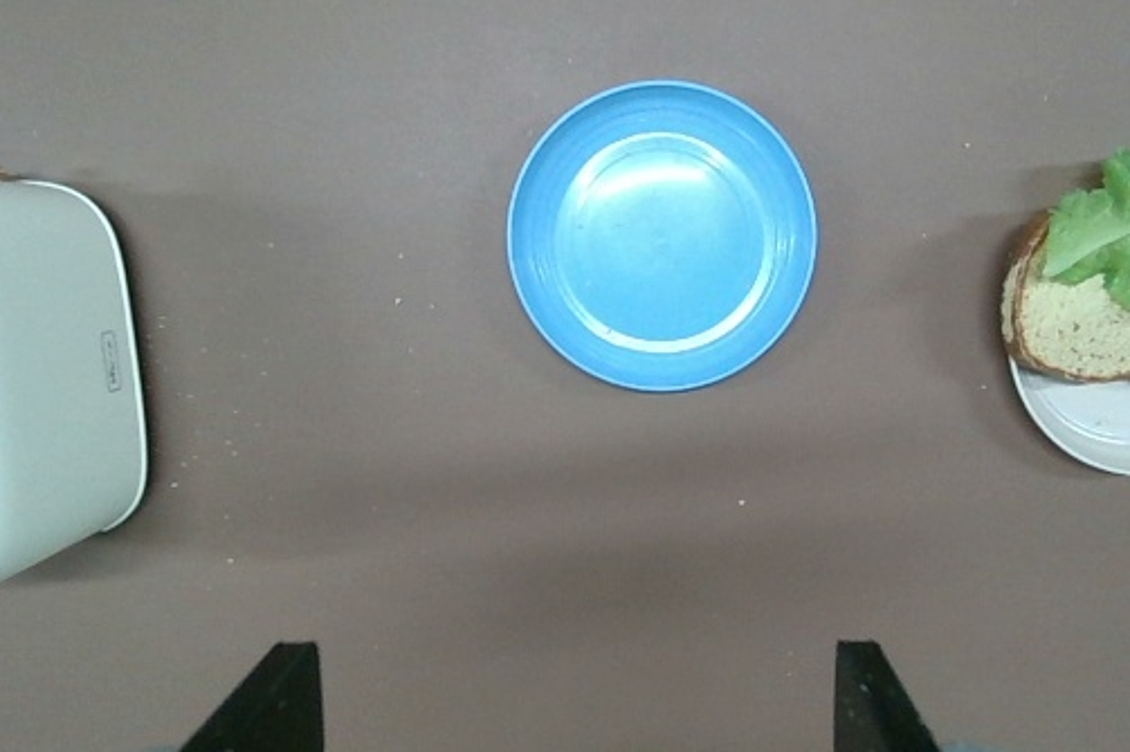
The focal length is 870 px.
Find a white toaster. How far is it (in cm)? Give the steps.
Pixel: (28, 405)
Edge pixels: (29, 180), (29, 566)
Apparent span = 566 - 180 = 386 px
Physical span ≈ 22.3 cm
Distance = focal length × physical span / apparent span = 870 × 22.3 / 386 = 50.3 cm
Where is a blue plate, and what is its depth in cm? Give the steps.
Pixel: (661, 207)
Edge pixels: (508, 235), (816, 235)
Apparent span = 816 - 508 = 308 px
Physical span ≈ 20.0 cm
Distance = focal length × physical span / apparent span = 870 × 20.0 / 308 = 56.5 cm
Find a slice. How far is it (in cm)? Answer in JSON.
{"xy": [1065, 331], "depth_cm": 56.0}
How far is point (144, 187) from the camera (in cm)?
57.0
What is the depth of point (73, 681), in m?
0.60
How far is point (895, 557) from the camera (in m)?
0.61
